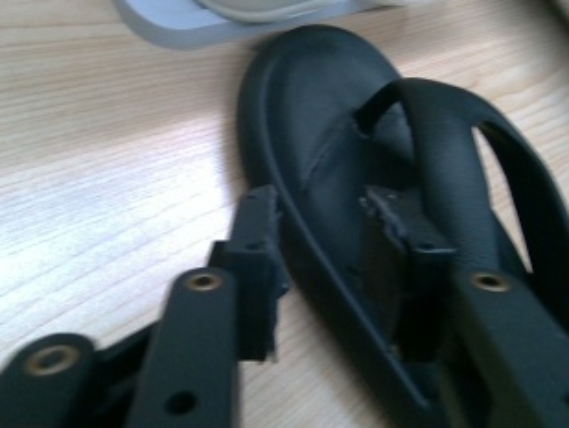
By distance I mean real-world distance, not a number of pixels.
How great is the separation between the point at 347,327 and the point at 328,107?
100mm

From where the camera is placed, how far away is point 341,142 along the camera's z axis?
0.186 metres

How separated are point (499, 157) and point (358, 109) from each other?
68mm

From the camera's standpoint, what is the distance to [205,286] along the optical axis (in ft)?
0.242

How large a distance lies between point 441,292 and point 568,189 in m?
0.266

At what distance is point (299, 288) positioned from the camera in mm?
171

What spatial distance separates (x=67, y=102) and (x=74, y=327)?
0.086 m

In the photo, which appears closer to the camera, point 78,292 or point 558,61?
point 78,292

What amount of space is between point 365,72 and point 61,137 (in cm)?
14.5

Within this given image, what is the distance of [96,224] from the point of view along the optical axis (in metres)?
0.145

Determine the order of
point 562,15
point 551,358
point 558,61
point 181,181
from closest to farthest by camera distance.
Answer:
point 551,358, point 181,181, point 558,61, point 562,15

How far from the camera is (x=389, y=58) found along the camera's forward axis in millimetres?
245

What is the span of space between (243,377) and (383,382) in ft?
0.175

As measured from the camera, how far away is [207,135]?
0.175 m

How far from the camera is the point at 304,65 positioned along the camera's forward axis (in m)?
0.190

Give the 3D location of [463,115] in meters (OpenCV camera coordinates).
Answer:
(0.071, -0.039, 0.159)

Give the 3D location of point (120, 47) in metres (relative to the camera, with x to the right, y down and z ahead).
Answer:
(-0.071, -0.072, 0.172)

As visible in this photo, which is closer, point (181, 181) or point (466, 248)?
point (466, 248)

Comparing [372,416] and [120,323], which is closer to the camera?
[120,323]

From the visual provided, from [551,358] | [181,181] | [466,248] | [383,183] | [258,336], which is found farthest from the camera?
[383,183]

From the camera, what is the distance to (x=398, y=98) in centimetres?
17.1

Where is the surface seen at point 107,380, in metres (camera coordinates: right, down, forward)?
(-0.029, 0.027, 0.064)

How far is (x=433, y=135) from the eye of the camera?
0.152m
